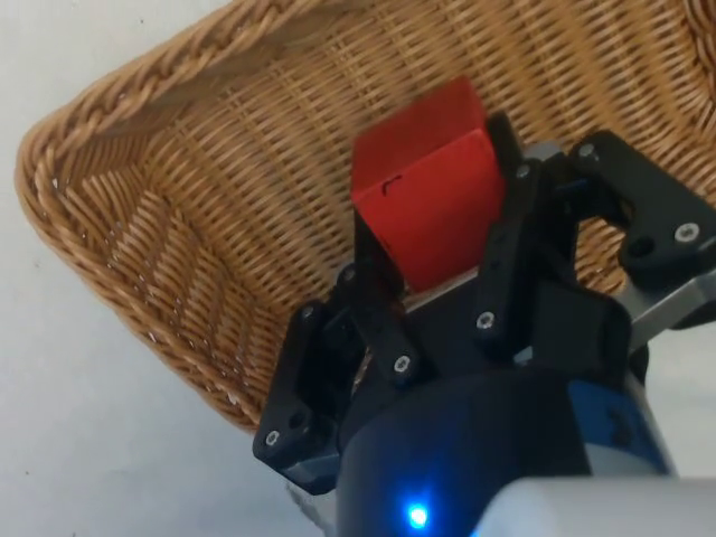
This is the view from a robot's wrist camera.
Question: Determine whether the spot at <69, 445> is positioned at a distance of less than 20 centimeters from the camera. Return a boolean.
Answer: false

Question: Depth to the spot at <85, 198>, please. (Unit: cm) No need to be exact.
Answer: The spot at <85, 198> sits about 28 centimeters away.

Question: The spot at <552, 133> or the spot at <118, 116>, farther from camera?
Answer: The spot at <552, 133> is further away.

